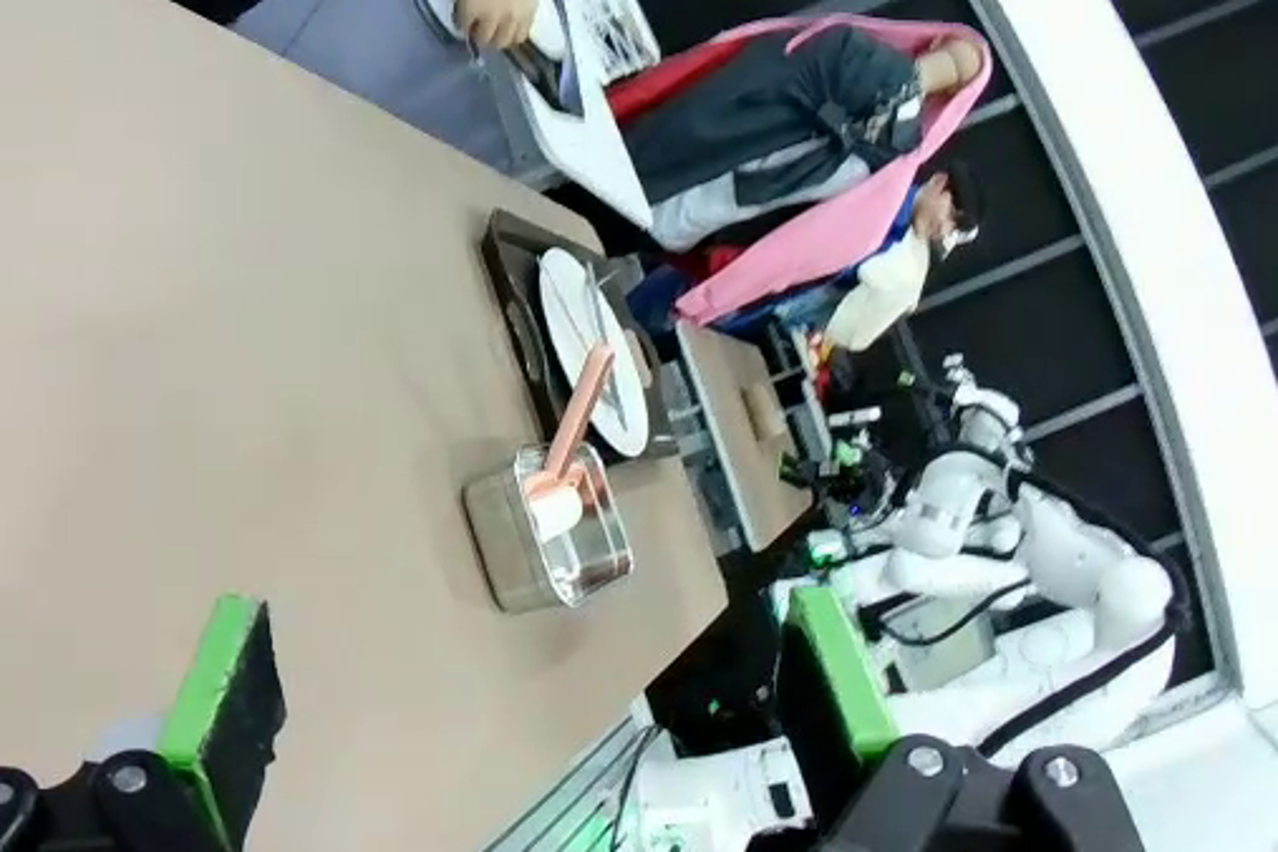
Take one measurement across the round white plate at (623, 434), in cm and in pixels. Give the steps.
Physical size: about 25.5 cm
Opposite edges: (545, 255), (642, 448)
Size in pixels = sqrt((642 - 545)^2 + (448 - 255)^2) = 216 px
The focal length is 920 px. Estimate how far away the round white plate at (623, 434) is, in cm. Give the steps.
Depth = focal length * physical size / size in pixels = 920 * 25.5 / 216 = 108.6 cm
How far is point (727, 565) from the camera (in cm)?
216.6
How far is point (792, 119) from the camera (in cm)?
202.6
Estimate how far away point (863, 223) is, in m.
2.069
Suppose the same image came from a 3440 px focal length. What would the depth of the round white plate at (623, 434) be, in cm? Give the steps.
Depth = focal length * physical size / size in pixels = 3440 * 25.5 / 216 = 406.1 cm
